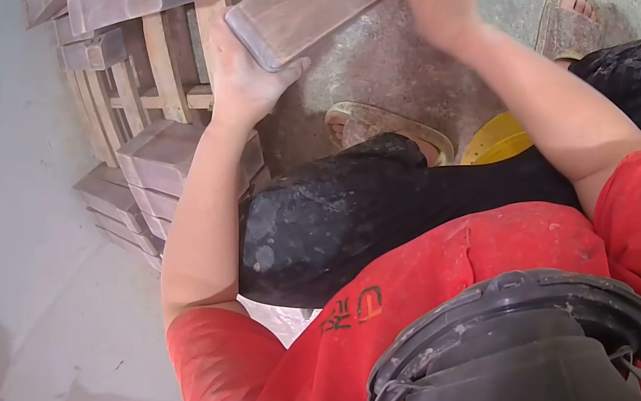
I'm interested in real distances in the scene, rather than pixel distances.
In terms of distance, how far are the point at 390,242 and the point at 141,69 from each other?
84.9 centimetres

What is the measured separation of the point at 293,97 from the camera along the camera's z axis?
0.629 meters

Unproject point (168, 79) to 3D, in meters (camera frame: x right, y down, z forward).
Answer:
(-0.334, -0.246, 0.585)

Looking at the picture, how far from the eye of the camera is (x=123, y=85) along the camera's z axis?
65.7 cm

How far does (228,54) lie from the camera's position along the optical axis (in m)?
0.275

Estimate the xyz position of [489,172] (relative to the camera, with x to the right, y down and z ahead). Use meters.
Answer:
(0.228, -0.033, 0.383)

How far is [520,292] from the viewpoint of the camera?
84 mm

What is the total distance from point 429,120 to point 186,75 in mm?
584

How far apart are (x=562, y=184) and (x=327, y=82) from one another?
0.453m

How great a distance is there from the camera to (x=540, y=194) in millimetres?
282

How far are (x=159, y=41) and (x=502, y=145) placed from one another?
26.86 inches

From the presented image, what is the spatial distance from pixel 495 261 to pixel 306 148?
0.560m

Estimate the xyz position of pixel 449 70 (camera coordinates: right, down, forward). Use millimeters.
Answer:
(224, -223, 482)

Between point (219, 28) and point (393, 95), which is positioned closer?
point (219, 28)

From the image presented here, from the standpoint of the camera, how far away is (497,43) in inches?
9.76

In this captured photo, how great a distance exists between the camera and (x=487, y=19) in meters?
0.387

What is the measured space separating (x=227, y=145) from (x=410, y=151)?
30.3cm

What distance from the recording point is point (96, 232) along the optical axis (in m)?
0.989

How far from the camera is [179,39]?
0.638m
